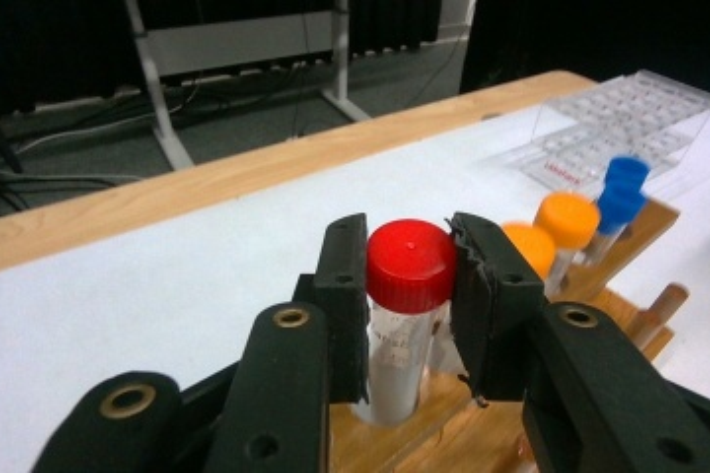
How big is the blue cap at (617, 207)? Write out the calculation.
Real span ≈ 2.2 cm
Endpoints: (602, 233), (630, 186)
Span in the image = √((630 − 602)² + (233 − 186)²) = 55 px
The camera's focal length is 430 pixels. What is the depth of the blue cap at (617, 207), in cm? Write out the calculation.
Depth = focal length × real span ÷ span in the image = 430 × 2.2 ÷ 55 = 17.2 cm
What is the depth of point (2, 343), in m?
0.239
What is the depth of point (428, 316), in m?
0.094
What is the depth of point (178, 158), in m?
1.481
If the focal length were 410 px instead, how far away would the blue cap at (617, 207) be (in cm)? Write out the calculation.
Depth = focal length × real span ÷ span in the image = 410 × 2.2 ÷ 55 = 16.4 cm
